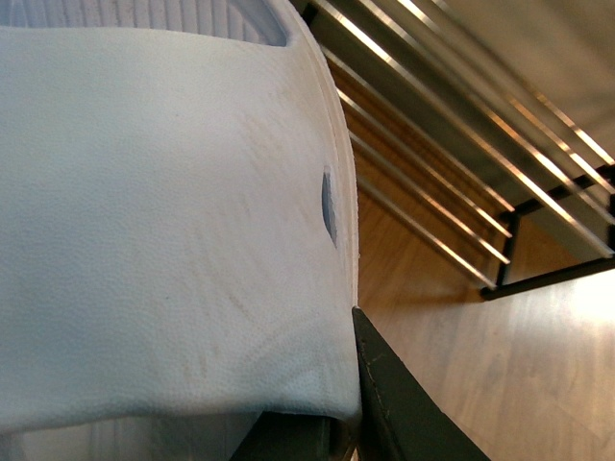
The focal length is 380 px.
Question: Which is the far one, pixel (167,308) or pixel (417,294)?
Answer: Pixel (417,294) is the more distant one.

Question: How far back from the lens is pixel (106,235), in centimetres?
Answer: It's roughly 6.0 centimetres from the lens.

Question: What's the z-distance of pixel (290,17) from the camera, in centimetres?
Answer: 10.7 centimetres.

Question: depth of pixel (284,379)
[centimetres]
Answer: 6.3 centimetres.

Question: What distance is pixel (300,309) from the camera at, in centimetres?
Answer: Depth: 6.9 centimetres.

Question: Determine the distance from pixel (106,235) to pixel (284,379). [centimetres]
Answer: Roughly 3.7 centimetres in a straight line.

